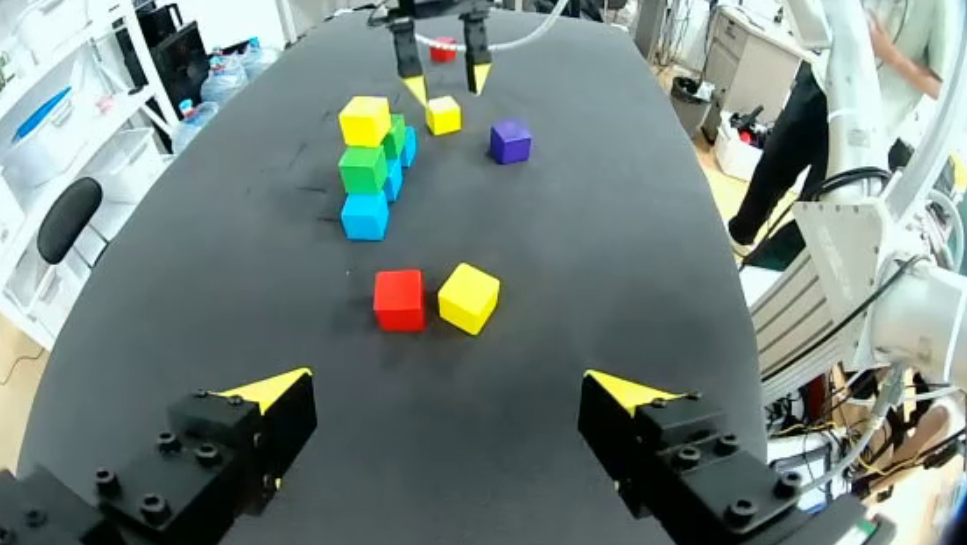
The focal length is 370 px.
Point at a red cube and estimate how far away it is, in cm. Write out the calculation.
Position in the image: (400, 295)
Edges: (399, 272), (399, 330)
Size in the image = 330 - 272 = 58 px
Actual size: about 4.0 cm
Depth = focal length * actual size / size in the image = 370 * 4.0 / 58 = 25.5 cm
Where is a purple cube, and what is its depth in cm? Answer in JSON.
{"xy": [508, 135], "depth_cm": 34.4}
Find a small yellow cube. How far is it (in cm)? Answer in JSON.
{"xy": [442, 111], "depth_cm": 37.8}
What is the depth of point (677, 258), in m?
0.28
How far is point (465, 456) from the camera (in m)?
0.20
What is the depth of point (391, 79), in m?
0.49
